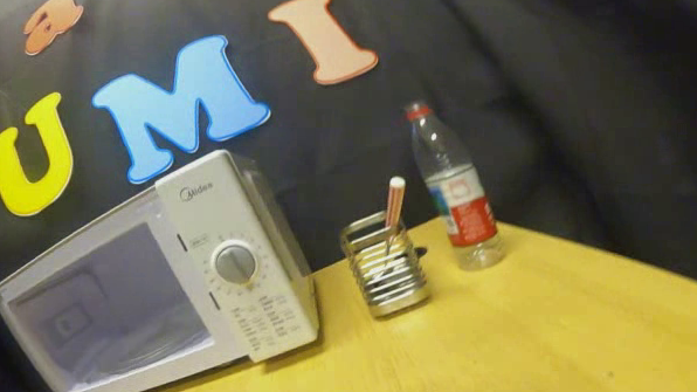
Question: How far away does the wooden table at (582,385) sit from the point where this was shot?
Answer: The depth is 183 millimetres.

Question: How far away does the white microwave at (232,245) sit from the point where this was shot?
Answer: The depth is 339 millimetres.

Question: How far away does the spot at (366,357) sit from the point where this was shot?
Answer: The depth is 318 millimetres.

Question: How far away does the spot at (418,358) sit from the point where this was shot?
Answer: The depth is 288 millimetres.

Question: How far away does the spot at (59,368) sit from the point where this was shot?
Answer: The depth is 338 millimetres.

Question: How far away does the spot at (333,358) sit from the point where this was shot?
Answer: The depth is 332 millimetres.

